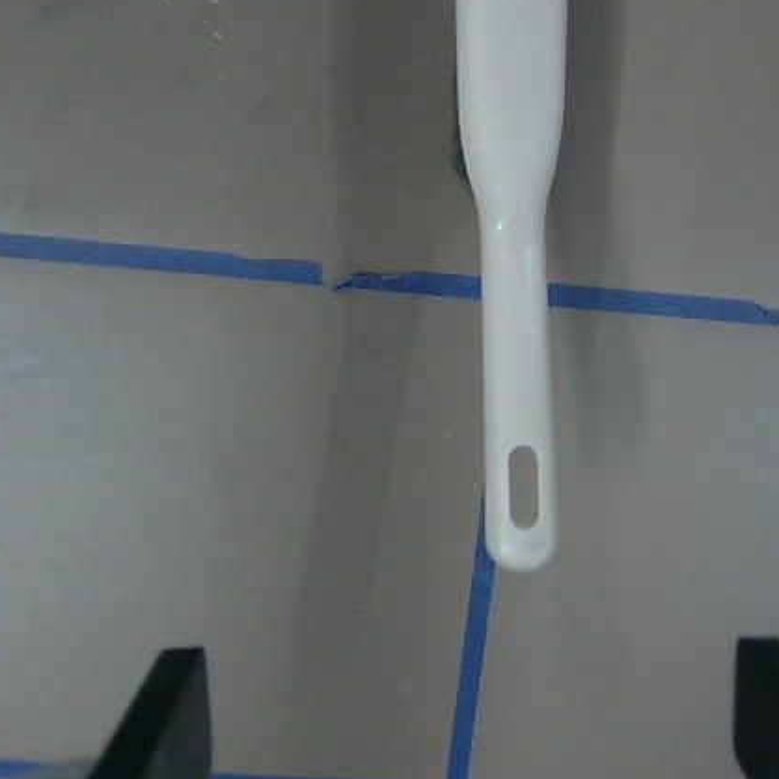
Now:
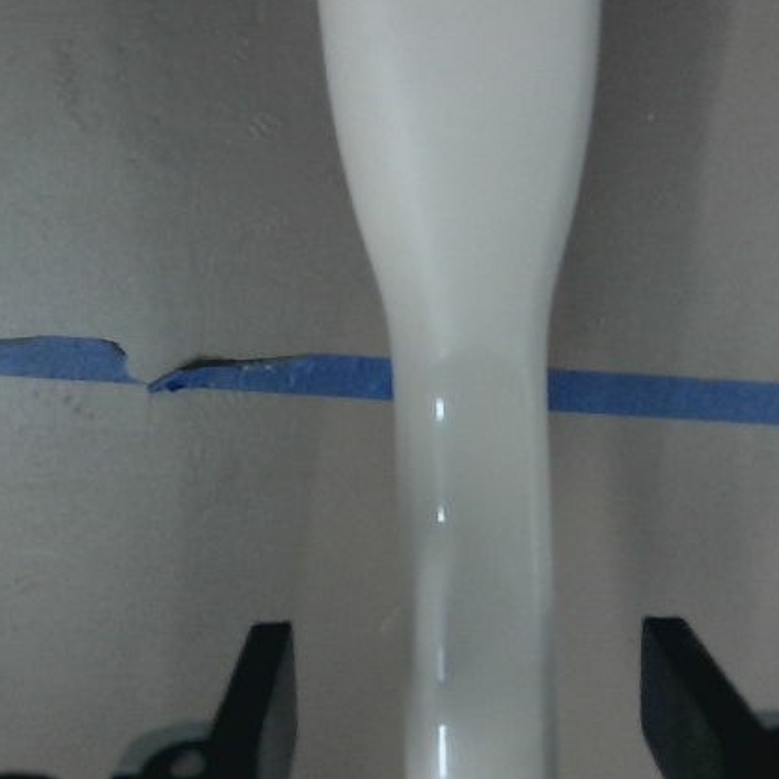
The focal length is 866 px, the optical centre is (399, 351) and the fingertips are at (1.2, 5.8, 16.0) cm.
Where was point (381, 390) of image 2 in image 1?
[452, 291]
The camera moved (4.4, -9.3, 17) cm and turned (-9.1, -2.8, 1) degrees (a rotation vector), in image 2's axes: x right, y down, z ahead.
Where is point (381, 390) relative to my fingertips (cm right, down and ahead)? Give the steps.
Match in image 1: (452, 291)
Lens distortion: small
Corrected for the turn = (452, 291) rotated by (9.1, 2.8, -1) degrees = (494, 148)
Shift in y = 148 - 390 = -242 px
Pixels from centre = 148 - 351 = -203 px
Depth = (focal length · move down - pixels from centre · move ahead) / shift = (866 · (-9.3) - (-203) · 17) / (-242) = (-8053.8 - (-3451)) / (-242) = -4602.8 / (-242) = 19.0 cm
Right of the camera = (x - centre x) · depth / focal length = (381 - 399) · 19.0 / 866 = -0.4 cm
Down from the camera = (y - centre y) · depth / focal length = (390 - 351) · 19.0 / 866 = 0.9 cm
Offset = (right, down, depth) - fingertips = (-0.4, 0.9, 19.0) - (1.2, 5.8, 16.0) = (-1.6, -4.9, 3.0) cm
Between the fingers? no
